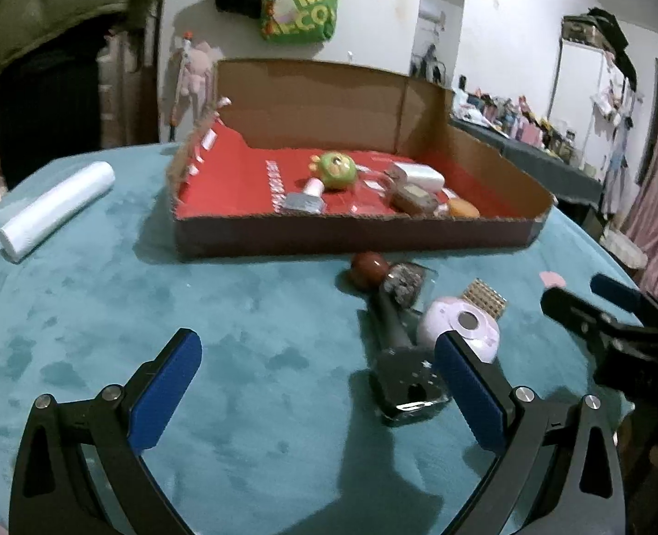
Distance (the surface at (526, 276), the surface at (518, 292)) = 3.9 centimetres
the surface at (509, 50) camera depth = 113.6 centimetres
camera-to-surface at (93, 246) distance = 17.5 centimetres
estimated depth of the surface at (518, 292) = 20.9 centimetres
more distant of the surface at (560, 238) / the surface at (526, 276) = The surface at (560, 238)
depth of the surface at (543, 299) = 13.3 centimetres
